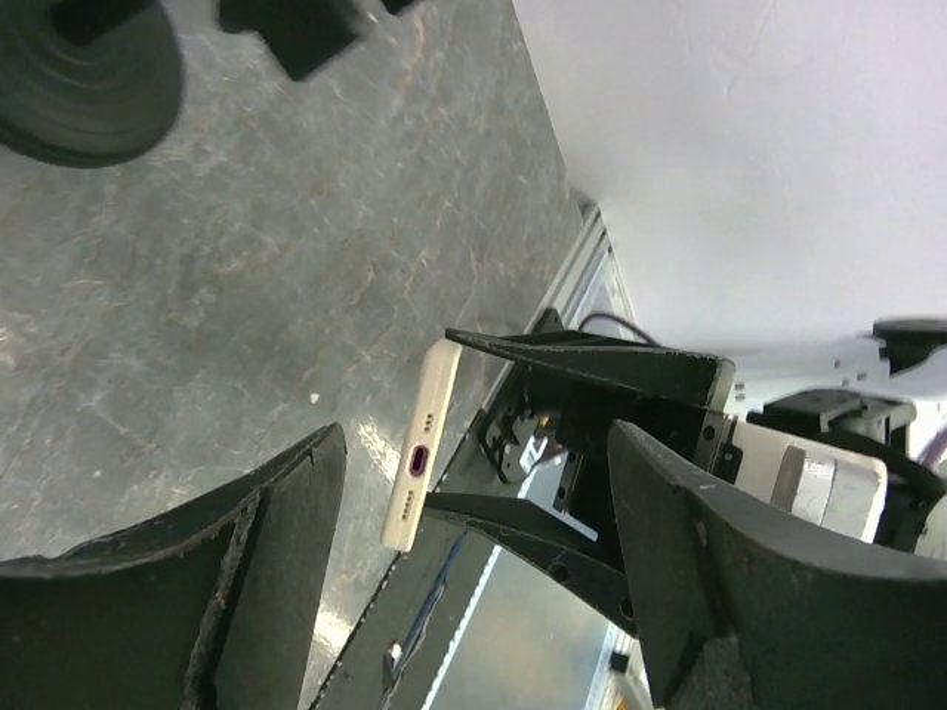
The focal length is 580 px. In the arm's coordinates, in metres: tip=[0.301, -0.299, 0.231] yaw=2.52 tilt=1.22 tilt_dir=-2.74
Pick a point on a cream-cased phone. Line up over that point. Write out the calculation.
Cream-cased phone: at (438, 370)
Going straight down, the gripper lands at: (98, 411)
Error right in the picture ≈ 0.041 m
Error up in the picture ≈ 0.017 m
Picture right, in the arm's axes = (cos(yaw), sin(yaw)) = (cos(2.52), sin(2.52)) = (-0.813, 0.582)
Picture up, in the arm's axes = (-sin(yaw), cos(yaw)) = (-0.582, -0.813)
Move = error right · picture right + error up · picture up = 0.041 · (-0.813, 0.582) + 0.017 · (-0.582, -0.813) = (-0.043, 0.010) m
Target = tip + move = (0.301, -0.299) + (-0.043, 0.010) = (0.258, -0.289) m
Length of the move = √((-0.043)² + 0.010²) = 0.044 m
Lined up before the move (within 0.02 m)? 0.044 ≥ 0.02, so no
